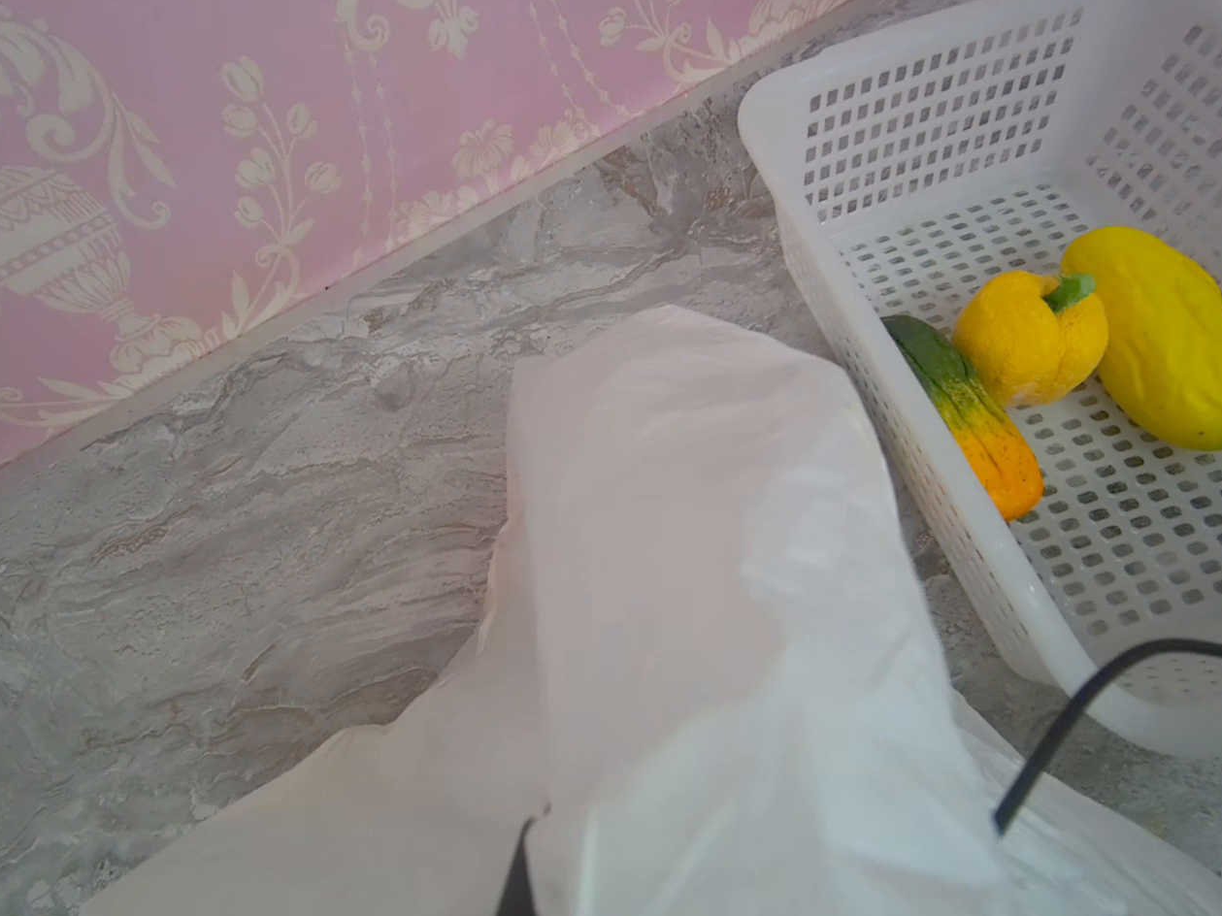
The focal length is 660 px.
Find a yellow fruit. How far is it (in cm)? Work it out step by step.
Pixel: (1031, 323)
Edge pixels: (999, 276), (1075, 387)
Size in pixels = sqrt((1075 - 999)^2 + (387 - 276)^2) = 135 px
True size ≈ 6.5 cm
Distance from the camera = focal length * true size / size in pixels = 660 * 6.5 / 135 = 31.8 cm
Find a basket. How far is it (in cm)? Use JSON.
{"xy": [1115, 92], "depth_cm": 38.6}
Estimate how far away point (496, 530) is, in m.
0.391
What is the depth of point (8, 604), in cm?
42.0
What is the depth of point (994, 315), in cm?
33.4
